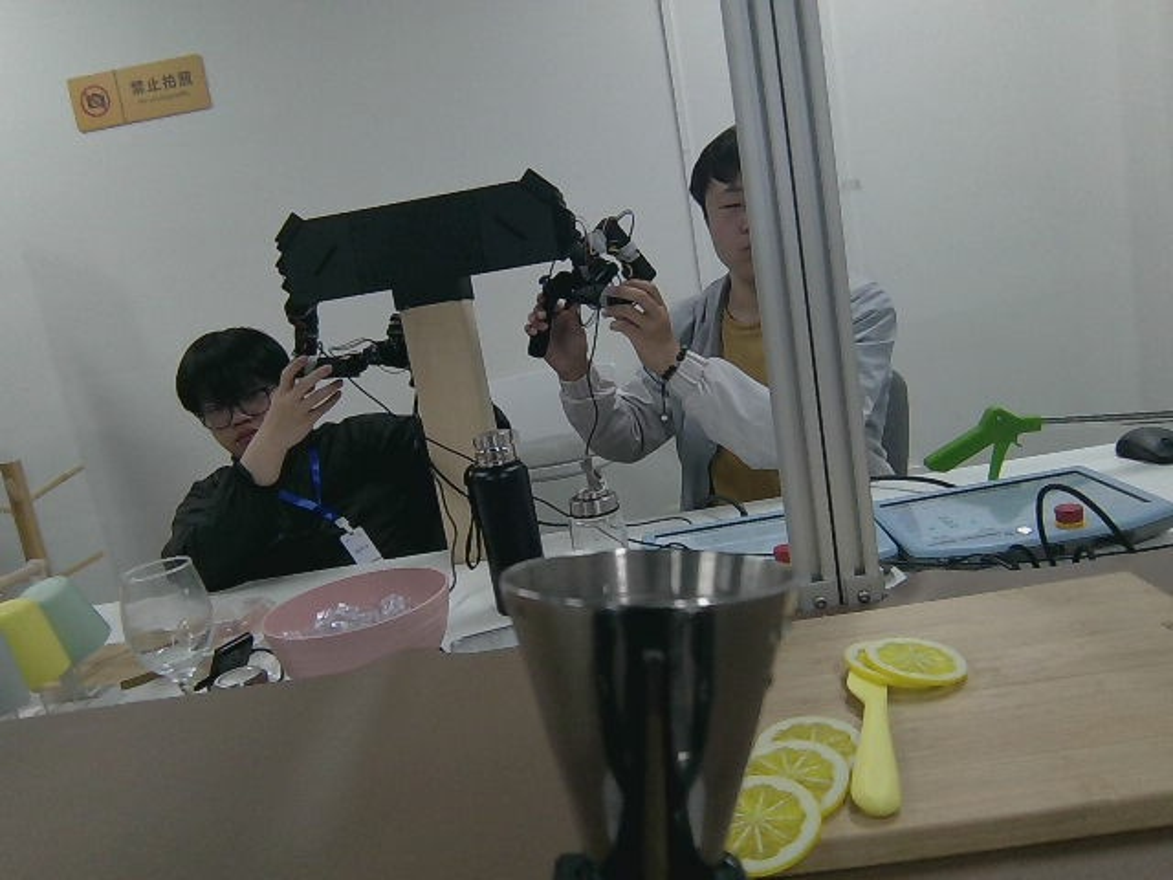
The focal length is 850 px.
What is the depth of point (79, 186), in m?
2.50
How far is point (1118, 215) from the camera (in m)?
2.49
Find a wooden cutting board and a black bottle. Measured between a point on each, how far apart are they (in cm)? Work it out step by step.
Wooden cutting board: pixel (1052, 743), depth ≈ 41.9 cm
Black bottle: pixel (499, 477), depth ≈ 102.1 cm
Difference in the image plane ≈ 35.2 cm
Depth difference = 102.1 − 41.9 = 60.2 cm
Total distance = √(difference in the image plane² + depth difference²) = √(35.2² + 60.2²) = 69.7 cm
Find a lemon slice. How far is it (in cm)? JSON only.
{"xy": [809, 761], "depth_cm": 42.6}
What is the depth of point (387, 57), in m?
2.44
